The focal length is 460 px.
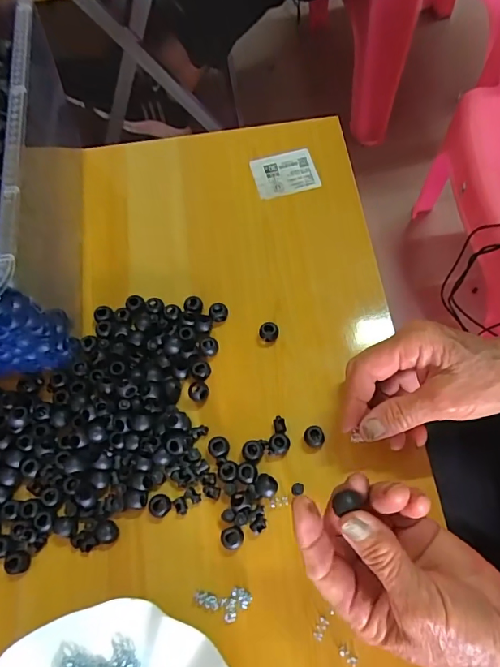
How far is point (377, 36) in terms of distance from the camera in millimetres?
973

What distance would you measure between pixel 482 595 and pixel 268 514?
14.3 cm

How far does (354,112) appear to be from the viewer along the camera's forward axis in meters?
1.118

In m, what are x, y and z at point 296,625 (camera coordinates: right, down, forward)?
(0.031, 0.195, 0.292)

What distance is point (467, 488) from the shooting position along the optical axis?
0.403m

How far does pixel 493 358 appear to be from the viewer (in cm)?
27.9

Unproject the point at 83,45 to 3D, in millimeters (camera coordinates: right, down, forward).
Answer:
(-282, -489, 858)

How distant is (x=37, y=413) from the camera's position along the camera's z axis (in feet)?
1.190

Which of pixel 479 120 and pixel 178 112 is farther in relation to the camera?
pixel 178 112

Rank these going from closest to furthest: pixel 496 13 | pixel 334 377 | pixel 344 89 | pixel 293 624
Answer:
pixel 293 624 < pixel 334 377 < pixel 496 13 < pixel 344 89

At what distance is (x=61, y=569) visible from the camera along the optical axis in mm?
321

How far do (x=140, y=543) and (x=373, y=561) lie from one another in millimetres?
171

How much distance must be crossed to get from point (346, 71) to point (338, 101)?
0.285ft

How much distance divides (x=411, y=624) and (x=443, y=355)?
0.155 metres

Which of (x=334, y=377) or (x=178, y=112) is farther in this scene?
(x=178, y=112)

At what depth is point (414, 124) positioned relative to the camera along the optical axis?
111.2cm

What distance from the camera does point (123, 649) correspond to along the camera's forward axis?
28.4 centimetres

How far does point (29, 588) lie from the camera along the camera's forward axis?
1.040 feet

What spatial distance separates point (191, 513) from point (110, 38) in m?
0.825

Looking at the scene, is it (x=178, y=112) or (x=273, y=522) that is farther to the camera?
(x=178, y=112)

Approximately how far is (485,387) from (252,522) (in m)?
0.180

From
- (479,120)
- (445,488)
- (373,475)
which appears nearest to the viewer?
(373,475)

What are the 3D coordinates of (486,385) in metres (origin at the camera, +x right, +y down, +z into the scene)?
(0.148, 0.034, 0.276)
